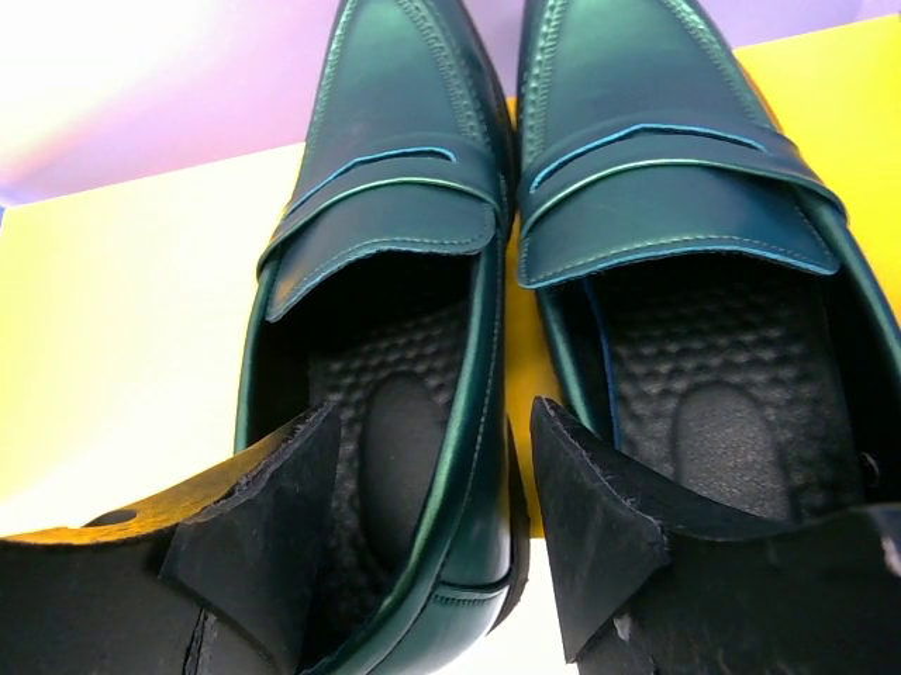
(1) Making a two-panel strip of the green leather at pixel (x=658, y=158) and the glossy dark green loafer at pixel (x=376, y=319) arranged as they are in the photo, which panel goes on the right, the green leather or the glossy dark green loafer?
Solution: the green leather
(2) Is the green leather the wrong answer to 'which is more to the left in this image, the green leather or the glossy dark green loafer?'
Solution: yes
